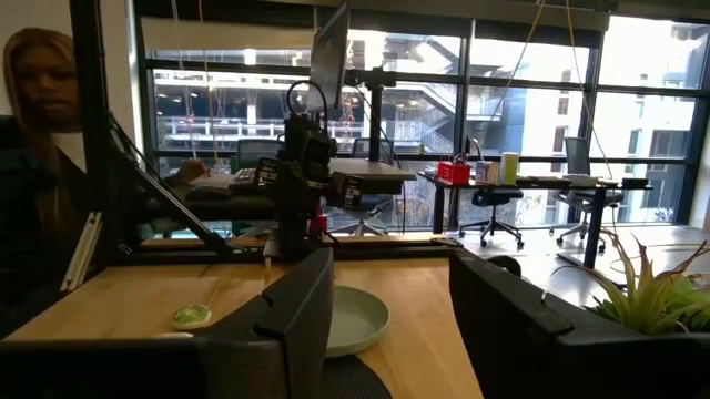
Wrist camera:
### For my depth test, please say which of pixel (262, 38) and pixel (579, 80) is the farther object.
Pixel (579, 80).

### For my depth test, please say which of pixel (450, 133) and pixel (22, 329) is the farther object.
Pixel (450, 133).

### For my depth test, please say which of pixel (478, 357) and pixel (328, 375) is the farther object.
Pixel (328, 375).

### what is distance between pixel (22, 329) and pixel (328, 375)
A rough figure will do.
0.4 m.

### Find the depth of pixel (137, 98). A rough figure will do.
2.5 m.

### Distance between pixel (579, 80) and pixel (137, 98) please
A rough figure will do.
3.7 m.

